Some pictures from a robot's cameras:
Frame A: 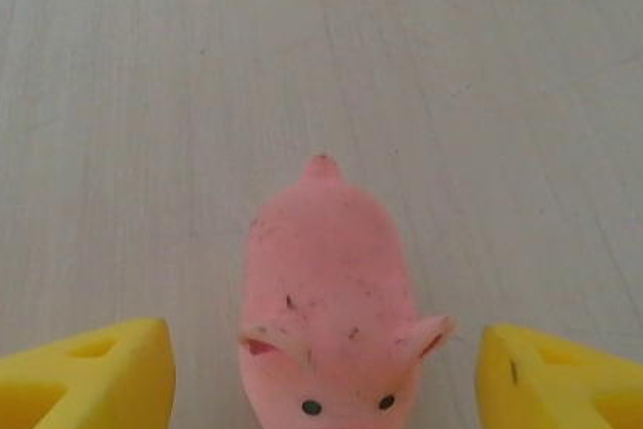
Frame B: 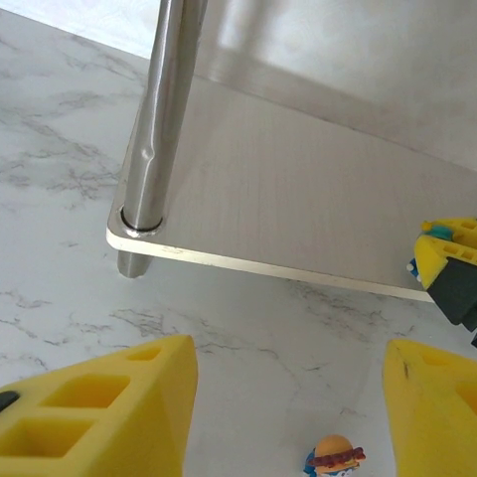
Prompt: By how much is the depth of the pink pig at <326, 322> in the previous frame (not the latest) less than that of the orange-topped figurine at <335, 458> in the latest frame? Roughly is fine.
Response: 0.16 meters

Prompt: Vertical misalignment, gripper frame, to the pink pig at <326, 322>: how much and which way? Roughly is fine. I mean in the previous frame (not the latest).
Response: up: 0.01 meters

